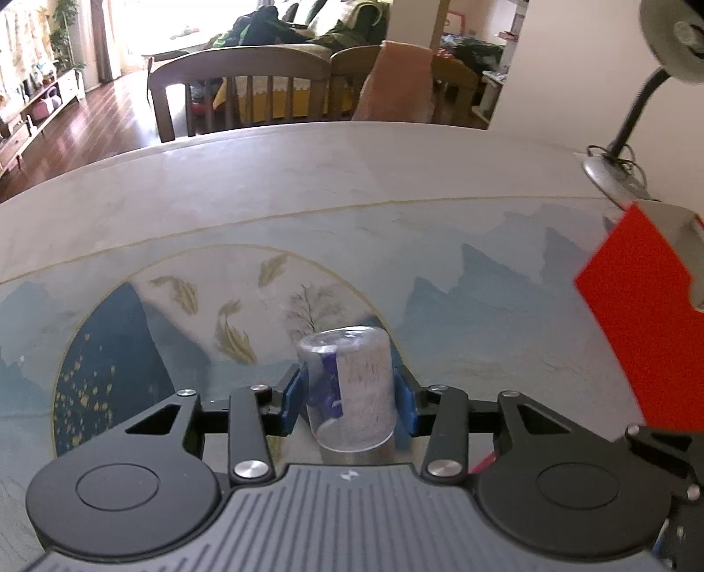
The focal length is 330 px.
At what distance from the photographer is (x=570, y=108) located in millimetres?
643

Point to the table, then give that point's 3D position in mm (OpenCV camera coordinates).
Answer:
(307, 188), at (-38, -96, 291)

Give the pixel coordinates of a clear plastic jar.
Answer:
(349, 389)

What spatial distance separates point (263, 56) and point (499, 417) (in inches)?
31.59

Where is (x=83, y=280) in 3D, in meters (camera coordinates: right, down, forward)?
(-0.213, -0.010, 0.202)

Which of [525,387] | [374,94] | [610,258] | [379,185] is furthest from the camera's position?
[374,94]

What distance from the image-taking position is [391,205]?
11.43 inches

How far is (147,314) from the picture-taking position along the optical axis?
0.195 meters

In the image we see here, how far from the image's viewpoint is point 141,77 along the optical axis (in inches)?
104.72

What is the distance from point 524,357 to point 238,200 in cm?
26.3

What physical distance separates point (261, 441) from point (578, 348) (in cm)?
25.5

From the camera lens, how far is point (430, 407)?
9.9 cm

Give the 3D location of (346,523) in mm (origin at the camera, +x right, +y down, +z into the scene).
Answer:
(-1, 39, 46)

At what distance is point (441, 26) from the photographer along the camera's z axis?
1392 millimetres

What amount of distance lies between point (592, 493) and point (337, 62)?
0.836 m

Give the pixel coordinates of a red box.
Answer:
[642,317]

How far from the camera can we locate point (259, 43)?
53.03 inches

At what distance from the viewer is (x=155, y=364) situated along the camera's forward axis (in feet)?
0.574

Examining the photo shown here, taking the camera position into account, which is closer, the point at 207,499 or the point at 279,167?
the point at 207,499

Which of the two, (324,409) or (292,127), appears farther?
(292,127)
